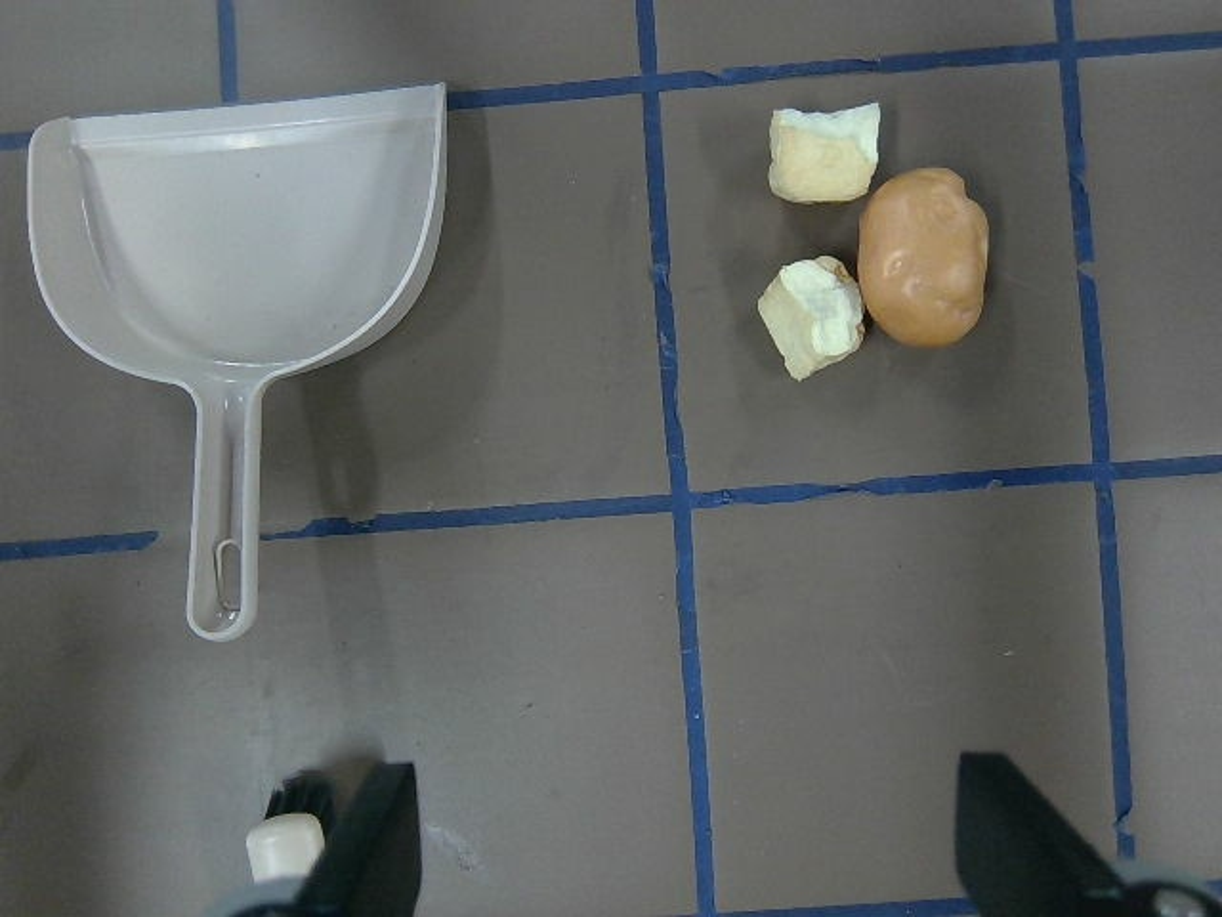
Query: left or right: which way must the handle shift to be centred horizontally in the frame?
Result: Right.
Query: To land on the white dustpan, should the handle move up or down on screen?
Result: Up.
